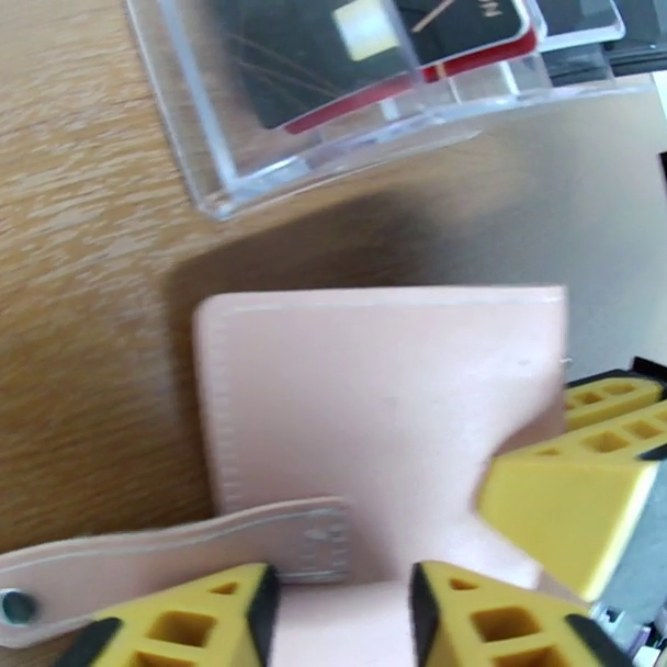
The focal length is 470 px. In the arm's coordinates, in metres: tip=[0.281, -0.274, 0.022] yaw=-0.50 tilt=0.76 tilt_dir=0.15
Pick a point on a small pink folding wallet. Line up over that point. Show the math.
Small pink folding wallet: pixel (361, 408)
Spot straight below the gripper: (357, 570)
Error right in the picture: about -0.001 m
Error up in the picture: about 0.037 m
Picture right, in the arm's axes = (cos(yaw), sin(yaw)) = (cos(-0.50), sin(-0.50)) = (0.878, -0.479)
Picture up, in the arm's axes = (-sin(yaw), cos(yaw)) = (0.479, 0.878)
Move = error right * picture right + error up * picture up = -0.001 * (0.878, -0.479) + 0.037 * (0.479, 0.878) = (0.017, 0.033) m
Goal = tip + move = (0.281, -0.274) + (0.017, 0.033) = (0.298, -0.241) m
Length of the move = sqrt(0.017^2 + 0.033^2) = 0.037 m
Lined up to begin with (within 0.02 m)? 0.037 >= 0.02, so no
